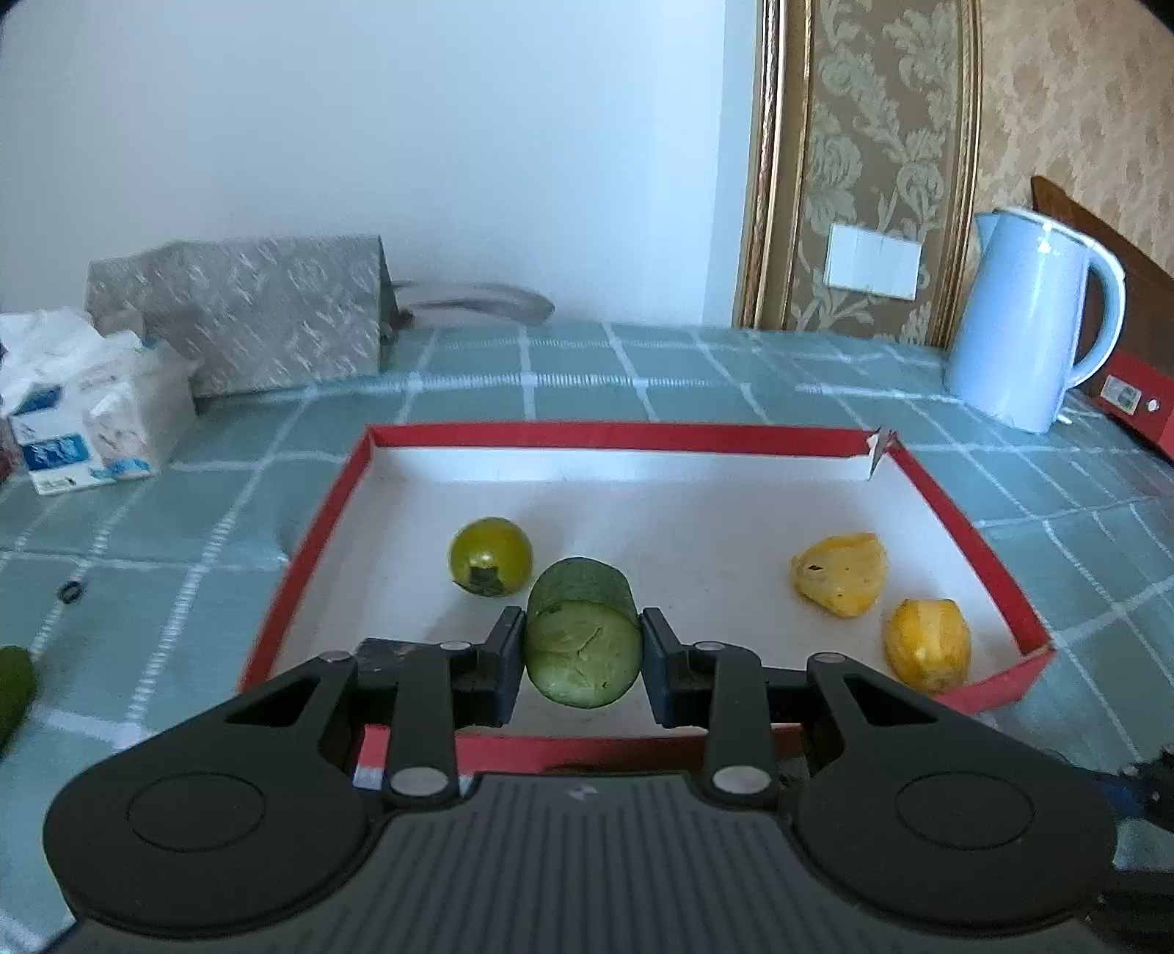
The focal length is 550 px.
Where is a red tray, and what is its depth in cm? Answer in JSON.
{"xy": [610, 435], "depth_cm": 31.0}
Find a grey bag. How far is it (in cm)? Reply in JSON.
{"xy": [243, 323], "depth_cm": 37.8}
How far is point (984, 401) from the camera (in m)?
0.478
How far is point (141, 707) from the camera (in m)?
0.159
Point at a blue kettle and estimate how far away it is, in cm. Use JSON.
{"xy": [1028, 323], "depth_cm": 42.2}
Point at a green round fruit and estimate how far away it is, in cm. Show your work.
Position in the image: (490, 555)
Opposite edges: (448, 558), (532, 558)
Size in pixels = 532 - 448 = 84 px
True size: about 3.4 cm
Distance = focal length * true size / size in pixels = 550 * 3.4 / 84 = 22.3 cm
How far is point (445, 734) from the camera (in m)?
0.071
